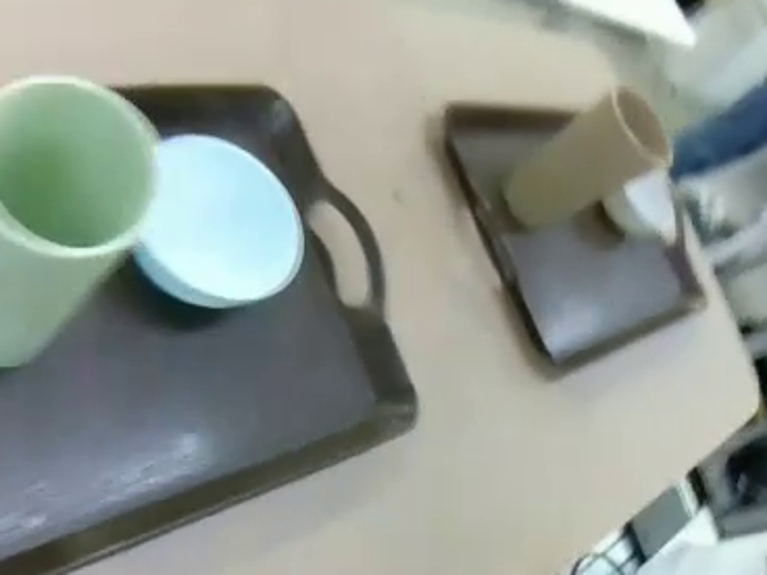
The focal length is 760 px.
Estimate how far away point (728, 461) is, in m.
2.59
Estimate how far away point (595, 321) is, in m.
0.78
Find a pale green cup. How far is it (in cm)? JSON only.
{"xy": [57, 173], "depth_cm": 32.0}
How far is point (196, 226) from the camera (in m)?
0.43
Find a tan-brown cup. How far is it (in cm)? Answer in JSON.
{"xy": [613, 142], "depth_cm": 65.1}
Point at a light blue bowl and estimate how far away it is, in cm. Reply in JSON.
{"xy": [224, 236], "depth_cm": 43.8}
